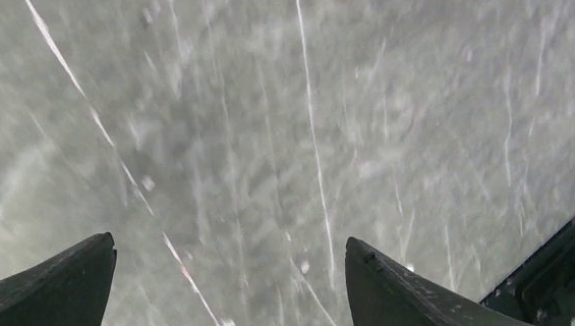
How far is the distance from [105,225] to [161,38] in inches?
5.59

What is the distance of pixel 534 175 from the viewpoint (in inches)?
19.01

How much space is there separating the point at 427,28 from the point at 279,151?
0.197 meters

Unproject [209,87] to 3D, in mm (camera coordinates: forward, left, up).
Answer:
(335, 60, 57)

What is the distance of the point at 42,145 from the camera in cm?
28.1

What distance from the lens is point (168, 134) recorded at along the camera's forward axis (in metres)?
0.319

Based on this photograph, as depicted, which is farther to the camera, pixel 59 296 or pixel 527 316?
pixel 527 316

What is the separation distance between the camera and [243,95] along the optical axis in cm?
34.7

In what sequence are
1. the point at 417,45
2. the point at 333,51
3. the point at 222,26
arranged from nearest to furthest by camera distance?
1. the point at 222,26
2. the point at 333,51
3. the point at 417,45

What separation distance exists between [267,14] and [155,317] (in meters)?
0.250

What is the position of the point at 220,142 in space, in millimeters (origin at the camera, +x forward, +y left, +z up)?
(335, 52, 16)

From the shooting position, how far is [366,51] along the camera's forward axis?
0.402 m

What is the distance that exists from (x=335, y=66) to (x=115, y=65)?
181mm

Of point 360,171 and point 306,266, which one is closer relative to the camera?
point 306,266

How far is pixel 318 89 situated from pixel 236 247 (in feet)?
0.485

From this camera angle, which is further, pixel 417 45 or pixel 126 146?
pixel 417 45

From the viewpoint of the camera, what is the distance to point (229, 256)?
1.086 feet

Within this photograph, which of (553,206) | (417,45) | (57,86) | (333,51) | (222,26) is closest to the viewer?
(57,86)

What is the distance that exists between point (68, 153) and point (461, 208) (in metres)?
0.352

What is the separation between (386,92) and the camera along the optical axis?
1.337ft

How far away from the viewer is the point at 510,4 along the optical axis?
0.486 metres

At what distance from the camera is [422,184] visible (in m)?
0.417

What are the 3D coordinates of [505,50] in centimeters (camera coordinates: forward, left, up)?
(47.7, -22.1, 11.4)
